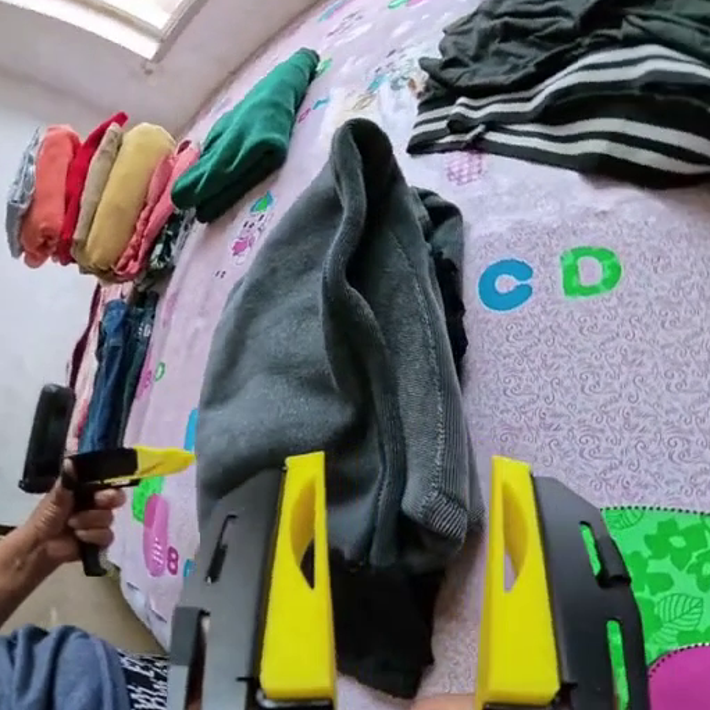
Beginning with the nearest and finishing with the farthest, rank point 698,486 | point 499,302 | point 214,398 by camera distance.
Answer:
1. point 698,486
2. point 499,302
3. point 214,398

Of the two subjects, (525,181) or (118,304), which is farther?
(118,304)

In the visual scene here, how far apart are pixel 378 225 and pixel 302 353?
12.6cm

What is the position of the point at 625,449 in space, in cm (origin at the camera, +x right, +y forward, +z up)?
(17.8, 21.1, -5.4)

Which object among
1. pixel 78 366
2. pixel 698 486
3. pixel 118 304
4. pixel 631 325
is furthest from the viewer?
pixel 78 366

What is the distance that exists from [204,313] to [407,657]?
28.00 inches

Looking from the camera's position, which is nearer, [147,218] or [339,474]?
[339,474]

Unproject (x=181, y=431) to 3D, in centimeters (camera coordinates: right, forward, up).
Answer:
(-32.3, 67.6, -12.7)

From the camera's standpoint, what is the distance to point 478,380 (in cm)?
30.8

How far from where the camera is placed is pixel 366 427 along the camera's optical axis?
0.921ft

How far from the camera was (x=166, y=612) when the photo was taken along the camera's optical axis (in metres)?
0.528

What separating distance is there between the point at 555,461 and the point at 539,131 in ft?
1.127

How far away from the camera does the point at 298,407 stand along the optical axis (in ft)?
1.047

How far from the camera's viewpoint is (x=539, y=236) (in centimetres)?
31.9

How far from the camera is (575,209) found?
30.4cm

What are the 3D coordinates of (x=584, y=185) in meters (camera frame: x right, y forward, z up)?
(0.199, 0.306, 0.165)

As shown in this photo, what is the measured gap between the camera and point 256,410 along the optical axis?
35.1cm

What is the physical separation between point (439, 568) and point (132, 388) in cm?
101.5

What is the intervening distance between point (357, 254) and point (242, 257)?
1.559 feet

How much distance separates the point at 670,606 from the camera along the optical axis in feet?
0.488

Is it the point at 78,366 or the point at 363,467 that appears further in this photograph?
the point at 78,366

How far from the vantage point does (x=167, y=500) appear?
2.084ft

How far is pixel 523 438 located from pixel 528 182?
0.253 m
